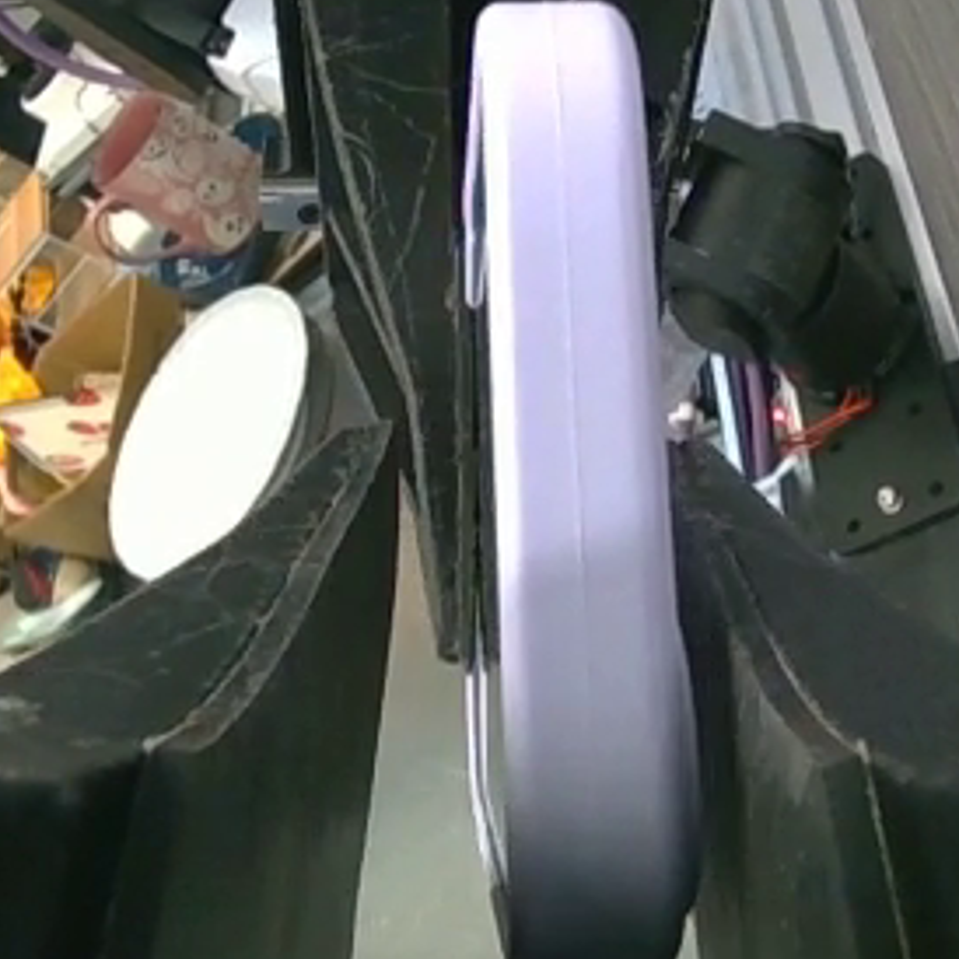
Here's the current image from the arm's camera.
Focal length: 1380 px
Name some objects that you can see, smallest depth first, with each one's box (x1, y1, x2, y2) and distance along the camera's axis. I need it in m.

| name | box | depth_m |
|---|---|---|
| white round lid | [108, 287, 312, 581] | 0.906 |
| cardboard box | [4, 273, 186, 564] | 2.556 |

